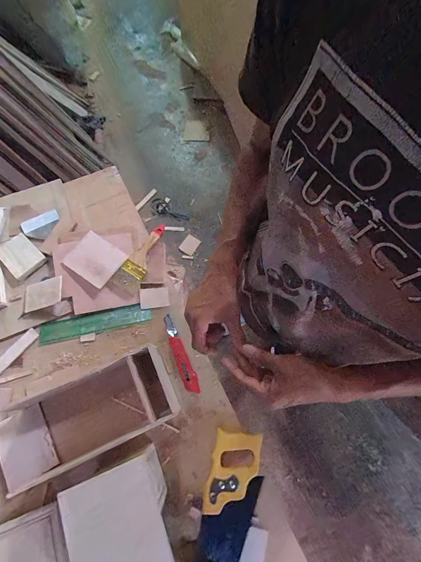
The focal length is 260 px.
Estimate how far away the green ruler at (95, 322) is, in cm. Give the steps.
Edges: (39, 334), (151, 312)
True size across the line of sight ~ 26.7 cm
Apparent size = sqrt((151 - 39)**2 + (334 - 312)**2) = 114 px
Depth = focal length * true size / apparent size = 260 * 26.7 / 114 = 60.9 cm
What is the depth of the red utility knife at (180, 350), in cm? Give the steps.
Edges: (164, 316), (195, 394)
True size across the line of sight ~ 18.9 cm
Apparent size = sqrt((195 - 164)**2 + (394 - 316)**2) = 84 px
Depth = focal length * true size / apparent size = 260 * 18.9 / 84 = 58.5 cm
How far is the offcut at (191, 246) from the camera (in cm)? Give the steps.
Edges: (194, 237), (184, 254)
True size across the line of sight ~ 11.8 cm
Apparent size = sqrt((194 - 184)**2 + (254 - 237)**2) = 20 px
Depth = focal length * true size / apparent size = 260 * 11.8 / 20 = 153.4 cm
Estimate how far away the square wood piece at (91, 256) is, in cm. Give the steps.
Edges: (75, 245), (115, 273)
True size across the line of sight ~ 11.4 cm
Apparent size = sqrt((115 - 75)**2 + (273 - 245)**2) = 49 px
Depth = focal length * true size / apparent size = 260 * 11.4 / 49 = 60.5 cm
